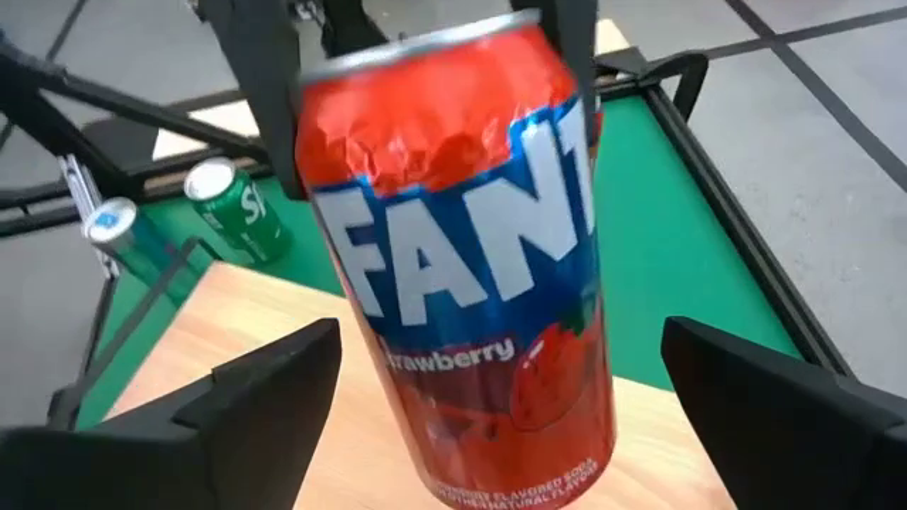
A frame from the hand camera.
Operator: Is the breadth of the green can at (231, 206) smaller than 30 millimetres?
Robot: no
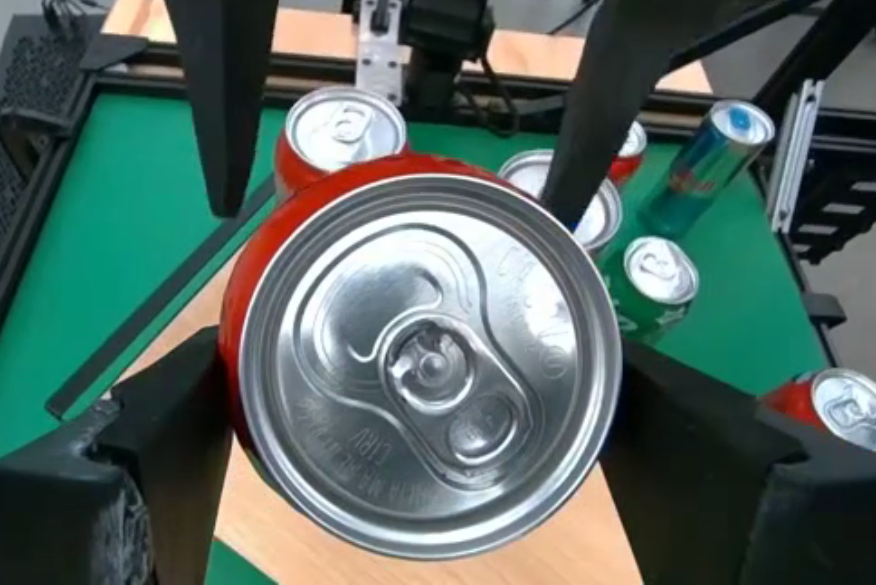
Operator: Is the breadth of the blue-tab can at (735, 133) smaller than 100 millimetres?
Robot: yes
